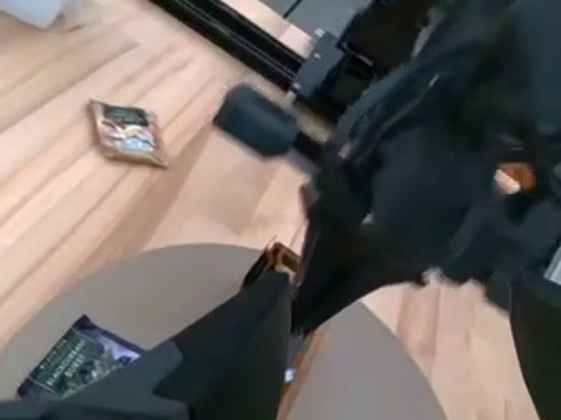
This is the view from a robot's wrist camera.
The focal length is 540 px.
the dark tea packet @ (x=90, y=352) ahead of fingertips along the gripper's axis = 21 centimeters.
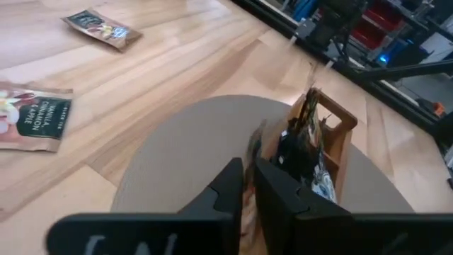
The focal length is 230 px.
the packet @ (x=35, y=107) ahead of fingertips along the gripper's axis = 8 centimeters.
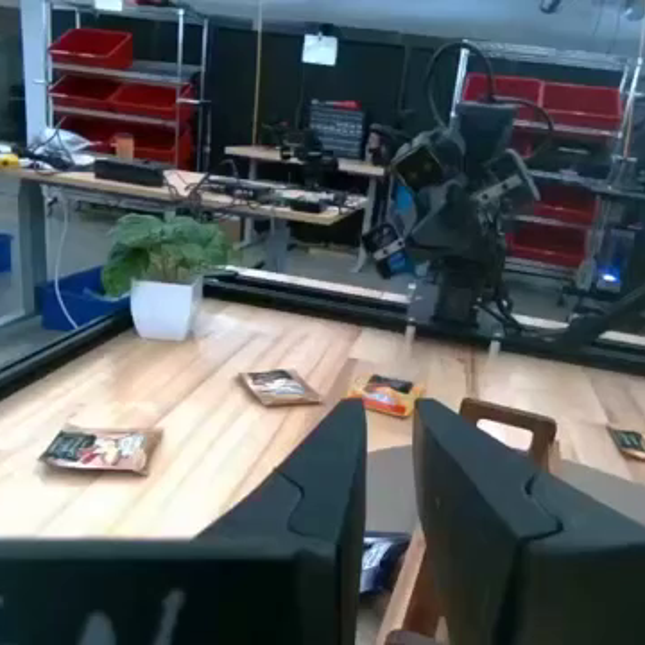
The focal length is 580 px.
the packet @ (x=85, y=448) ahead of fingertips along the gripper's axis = 27 centimeters.
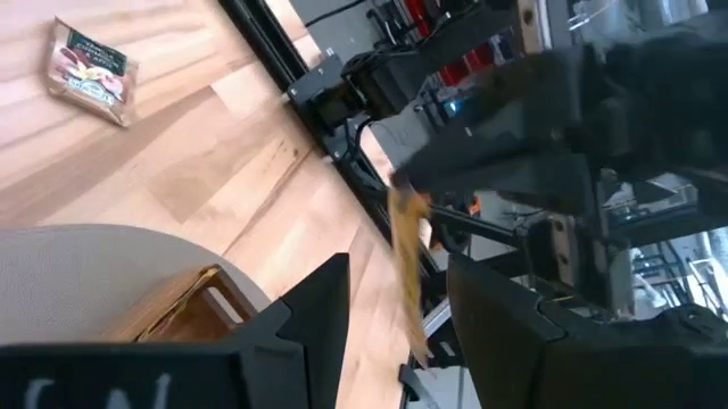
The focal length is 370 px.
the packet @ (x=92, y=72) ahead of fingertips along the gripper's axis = 23 centimeters.
